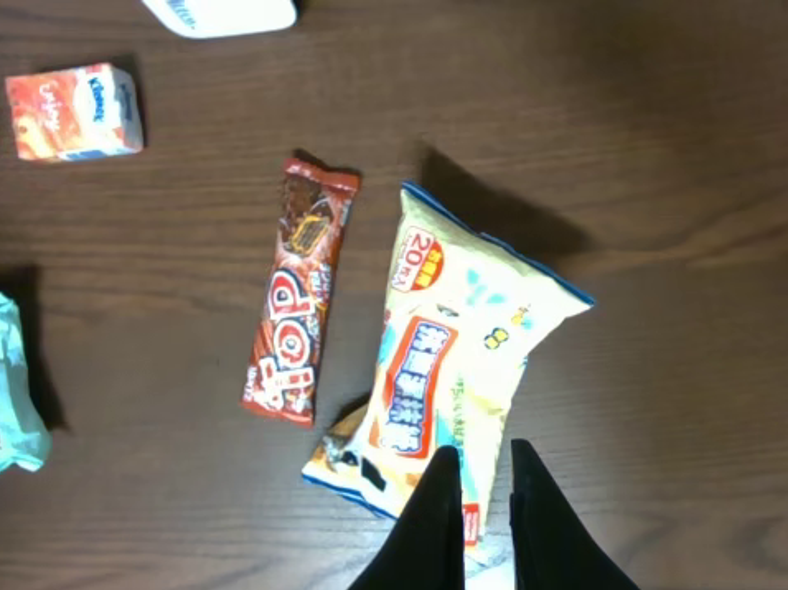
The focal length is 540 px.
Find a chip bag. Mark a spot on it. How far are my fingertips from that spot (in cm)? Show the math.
Where the fingertips would meet: pixel (468, 490), depth: about 9.5 cm
Chip bag: pixel (480, 302), depth: about 31.6 cm
Forward = object depth - fingertip depth = 31.6 - 9.5 = 22.1 cm
Right of the fingertips: about 0.7 cm
Down from the fingertips: about -3.0 cm
Distance = sqrt(forward^2 + right^2 + down^2) = sqrt(22.1^2 + 0.7^2 + (-3.0)^2) = 22.3 cm
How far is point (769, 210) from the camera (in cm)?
37.0
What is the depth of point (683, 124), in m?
0.370
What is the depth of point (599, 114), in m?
0.371
